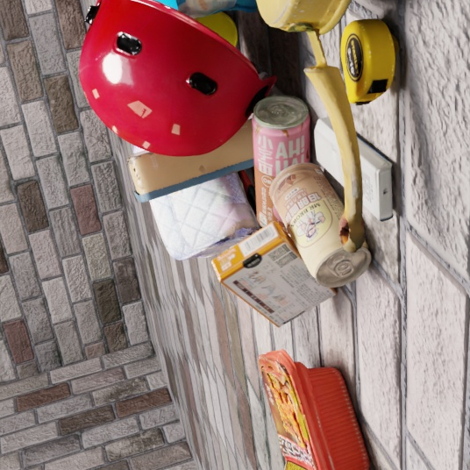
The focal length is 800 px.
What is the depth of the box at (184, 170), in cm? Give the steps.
Edges: (130, 178), (252, 143)
Real size: about 15.2 cm
Size in the image = sqrt((252 - 130)^2 + (178 - 143)^2) = 127 px
Depth = focal length * real size / size in the image = 800 * 15.2 / 127 = 95.7 cm
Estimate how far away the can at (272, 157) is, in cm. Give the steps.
Edges: (266, 97), (272, 220)
Real size: about 12.8 cm
Size in the image = sqrt((272 - 266)^2 + (220 - 97)^2) = 123 px
Depth = focal length * real size / size in the image = 800 * 12.8 / 123 = 83.3 cm
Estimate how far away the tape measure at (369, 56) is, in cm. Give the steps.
Edges: (363, 19), (365, 103)
Real size: about 6.2 cm
Size in the image = sqrt((365 - 363)^2 + (103 - 19)^2) = 84 px
Depth = focal length * real size / size in the image = 800 * 6.2 / 84 = 59.0 cm
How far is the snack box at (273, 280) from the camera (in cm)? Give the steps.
Edges: (241, 240), (300, 314)
Real size: about 9.6 cm
Size in the image = sqrt((300 - 241)^2 + (314 - 240)^2) = 95 px
Depth = focal length * real size / size in the image = 800 * 9.6 / 95 = 80.8 cm
